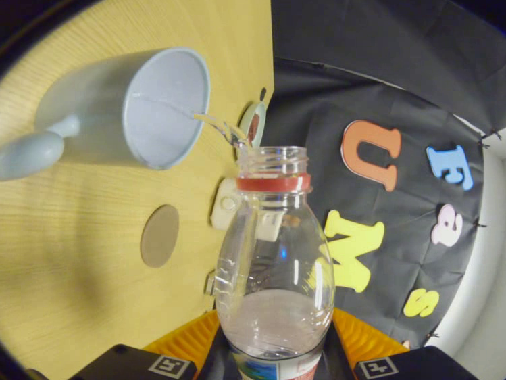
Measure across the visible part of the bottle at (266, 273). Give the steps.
Actual size ≈ 5.6 cm
Endpoints: (215, 273), (332, 273)
Apparent size = 332 − 215 = 117 px
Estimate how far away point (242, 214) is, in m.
0.098
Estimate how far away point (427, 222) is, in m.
0.947
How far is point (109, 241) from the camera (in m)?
0.202
